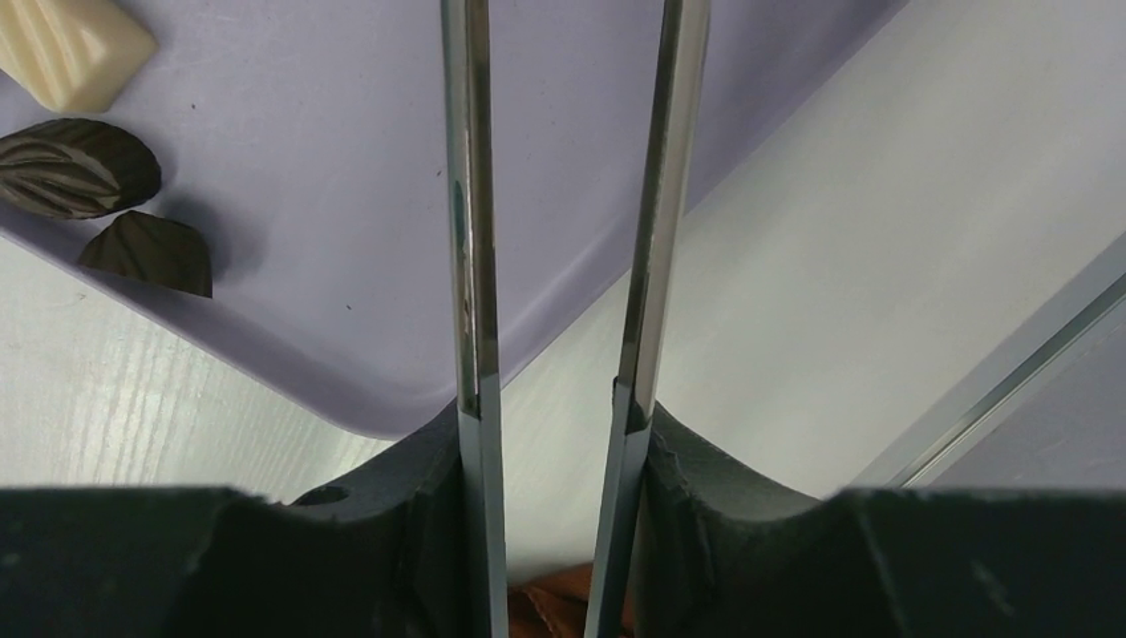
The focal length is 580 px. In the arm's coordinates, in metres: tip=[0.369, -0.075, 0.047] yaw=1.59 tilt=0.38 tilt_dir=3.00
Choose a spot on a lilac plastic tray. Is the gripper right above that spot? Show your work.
Lilac plastic tray: at (279, 105)
Spot straight below the gripper: (549, 331)
Offset right in the picture ≈ -0.068 m
Offset up in the picture ≈ 0.064 m
Picture right, in the arm's axes = (cos(yaw), sin(yaw)) = (cos(1.59), sin(1.59)) = (-0.019, 1.000)
Picture up, in the arm's axes = (-sin(yaw), cos(yaw)) = (-1.000, -0.019)
Move = offset right × picture right + offset up × picture up = -0.068 × (-0.019, 1.000) + 0.064 × (-1.000, -0.019) = (-0.063, -0.069) m
New position = tip + move = (0.369, -0.075) + (-0.063, -0.069) = (0.306, -0.144) m
Distance to move = √((-0.063)² + (-0.069)²) = 0.093 m
Lined up (within 0.02 m)? 0.093 ≥ 0.02, so no
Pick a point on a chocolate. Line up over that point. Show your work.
Chocolate: at (80, 169)
Spot straight below the gripper: (549, 331)
Offset right in the picture ≈ -0.113 m
Offset up in the picture ≈ 0.052 m
Picture right, in the arm's axes = (cos(yaw), sin(yaw)) = (cos(1.59), sin(1.59)) = (-0.019, 1.000)
Picture up, in the arm's axes = (-sin(yaw), cos(yaw)) = (-1.000, -0.019)
Move = offset right × picture right + offset up × picture up = -0.113 × (-0.019, 1.000) + 0.052 × (-1.000, -0.019) = (-0.050, -0.114) m
New position = tip + move = (0.369, -0.075) + (-0.050, -0.114) = (0.319, -0.189) m
Distance to move = √((-0.050)² + (-0.114)²) = 0.124 m
Lined up already (within 0.02 m)? 0.124 ≥ 0.02, so no
